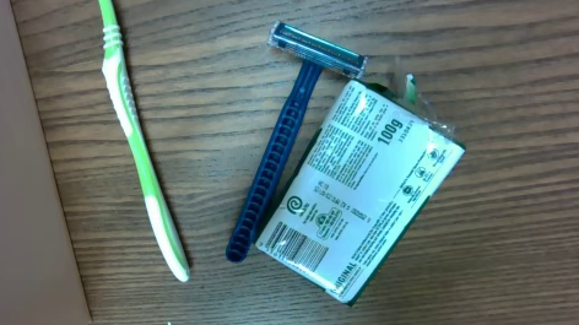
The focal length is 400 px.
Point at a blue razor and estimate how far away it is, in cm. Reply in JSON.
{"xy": [322, 54], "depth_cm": 17.2}
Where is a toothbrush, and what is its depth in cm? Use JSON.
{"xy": [114, 64], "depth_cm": 18.9}
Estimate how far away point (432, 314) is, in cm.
20.8
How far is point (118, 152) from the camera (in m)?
0.21
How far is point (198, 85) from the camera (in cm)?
19.6
